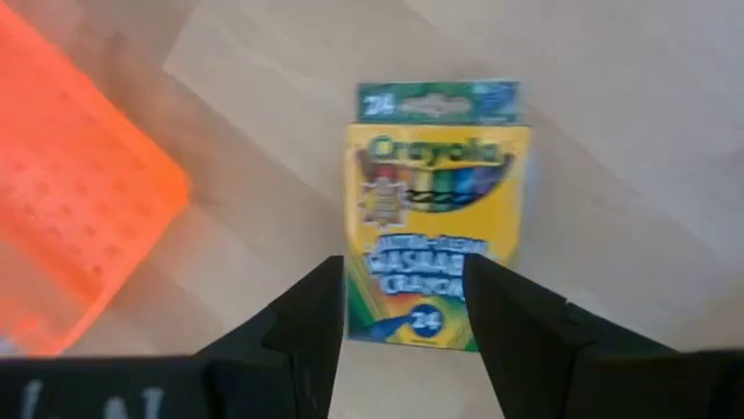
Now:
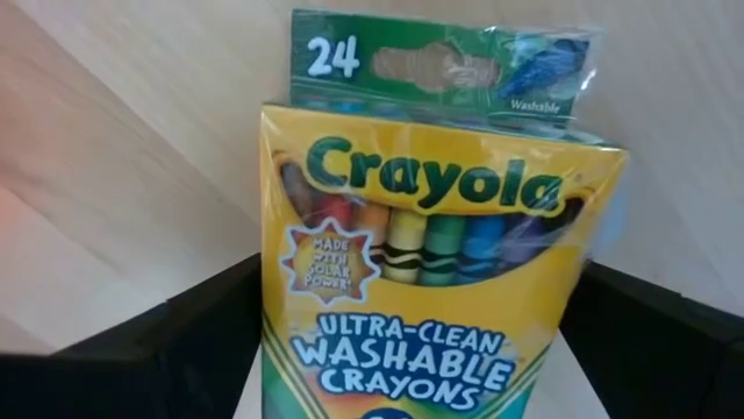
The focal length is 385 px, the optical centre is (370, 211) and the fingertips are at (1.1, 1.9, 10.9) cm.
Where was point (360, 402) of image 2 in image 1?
[407, 300]
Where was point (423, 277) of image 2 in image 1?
[433, 207]
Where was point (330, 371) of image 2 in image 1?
[387, 277]
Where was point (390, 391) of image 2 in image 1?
[424, 290]
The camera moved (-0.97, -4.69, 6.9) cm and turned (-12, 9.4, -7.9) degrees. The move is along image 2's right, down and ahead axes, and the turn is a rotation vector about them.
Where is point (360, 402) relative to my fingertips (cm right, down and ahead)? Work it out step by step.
Match in image 1: (407, 300)
Lens distortion: small
Without the rotation = (407, 300) rotated by (12, -9.4, 7.9) degrees = (337, 218)
Parallax in y = 218 - 402 = -184 px
Pixels from centre = 218 - 211 = 7 px
Depth = (focal length · move down - pixels from centre · move ahead) / parallax = (385 · (-4.69) - 7 · 6.9) / (-184) = (-1805.65 - 48.3) / (-184) = -1853.95 / (-184) = 10.1 cm
Right of the camera = (x - centre x) · depth / focal length = (360 - 370) · 10.1 / 385 = -0.3 cm
Down from the camera = (y - centre y) · depth / focal length = (402 - 211) · 10.1 / 385 = 5.0 cm
Offset = (right, down, depth) - fingertips = (-0.3, 5.0, 10.1) - (1.1, 1.9, 10.9) = (-1.4, 3.1, -0.8) cm
Between the fingers? no
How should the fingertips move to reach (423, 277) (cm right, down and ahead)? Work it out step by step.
Match in image 1: (433, 207)
Lens distortion: small
Without the rotation = (433, 207) rotated by (12, -9.4, 7.9) degrees = (376, 130)
Parallax in y = 130 - 277 = -147 px
Pixels from centre = 130 - 211 = -81 px
Depth = (focal length · move down - pixels from centre · move ahead) / parallax = (385 · (-4.69) - (-81) · 6.9) / (-147) = (-1805.65 - (-558.9)) / (-147) = -1246.75 / (-147) = 8.5 cm
Right of the camera = (x - centre x) · depth / focal length = (423 - 370) · 8.5 / 385 = 1.2 cm
Down from the camera = (y - centre y) · depth / focal length = (277 - 211) · 8.5 / 385 = 1.5 cm
Offset = (right, down, depth) - fingertips = (1.2, 1.5, 8.5) - (1.1, 1.9, 10.9) = (0.1, -0.4, -2.4) cm
Between the fingers? maybe
